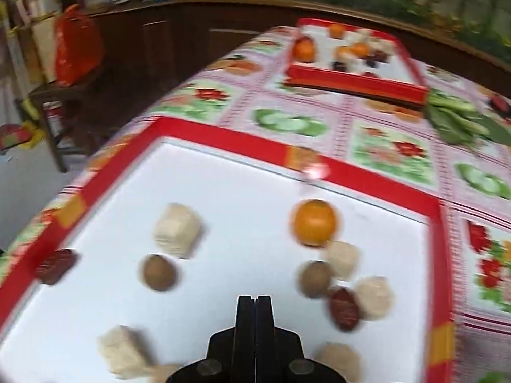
**Question:** Width across the brown ball at pixel [159, 273], please. Report lengths in metres. Leave out the unit.
**Answer:** 0.023

**Question:** How broad is the brown round fruit at pixel [317, 275]? Report lengths in metres. Leave out the unit.
**Answer:** 0.020

**Question:** Which is nearer in depth, the brown ball at pixel [159, 273] or the red-rimmed tray at pixel [402, 87]?
**Answer:** brown ball

